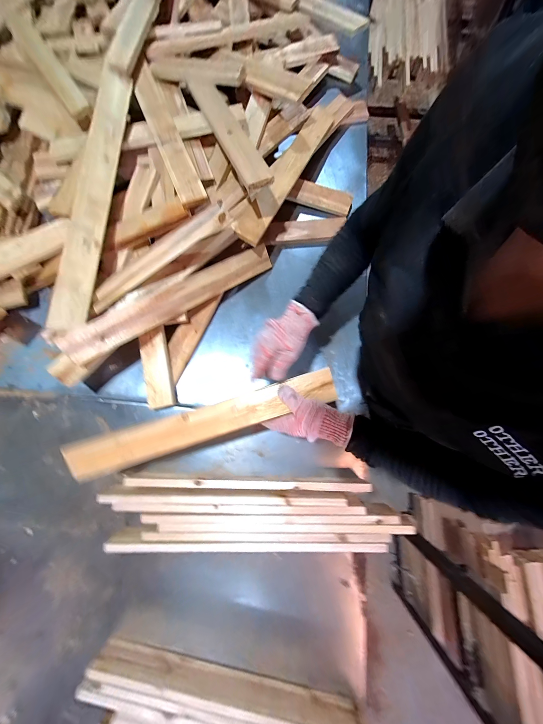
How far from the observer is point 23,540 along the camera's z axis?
20.01 inches

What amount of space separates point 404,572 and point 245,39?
2015mm

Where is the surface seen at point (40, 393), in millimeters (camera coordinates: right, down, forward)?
(-557, 75, 556)

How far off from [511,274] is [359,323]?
42.4 centimetres

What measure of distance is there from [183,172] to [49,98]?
48.8 centimetres

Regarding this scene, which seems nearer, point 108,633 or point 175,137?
point 108,633

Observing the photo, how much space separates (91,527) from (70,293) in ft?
1.668

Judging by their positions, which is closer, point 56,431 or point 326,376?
point 326,376

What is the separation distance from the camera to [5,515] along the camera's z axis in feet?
1.701

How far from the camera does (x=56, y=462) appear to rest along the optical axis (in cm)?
52.9

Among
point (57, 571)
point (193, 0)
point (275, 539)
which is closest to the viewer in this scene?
point (275, 539)

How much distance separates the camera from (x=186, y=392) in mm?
551

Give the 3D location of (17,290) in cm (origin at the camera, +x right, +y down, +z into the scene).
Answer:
(-62.3, -17.6, 56.6)

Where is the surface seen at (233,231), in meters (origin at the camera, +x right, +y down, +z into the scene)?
(-0.090, -0.308, 0.546)

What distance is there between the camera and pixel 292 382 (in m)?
0.407

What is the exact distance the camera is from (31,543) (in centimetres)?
50.7

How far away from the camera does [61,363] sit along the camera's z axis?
480 millimetres

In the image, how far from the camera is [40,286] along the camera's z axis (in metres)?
0.600

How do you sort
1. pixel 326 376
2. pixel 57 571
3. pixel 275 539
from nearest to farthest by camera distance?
pixel 326 376 → pixel 275 539 → pixel 57 571

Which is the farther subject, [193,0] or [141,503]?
[193,0]

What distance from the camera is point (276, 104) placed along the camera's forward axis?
0.683 meters

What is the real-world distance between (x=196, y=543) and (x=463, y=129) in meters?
0.660

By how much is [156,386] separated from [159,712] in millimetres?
583
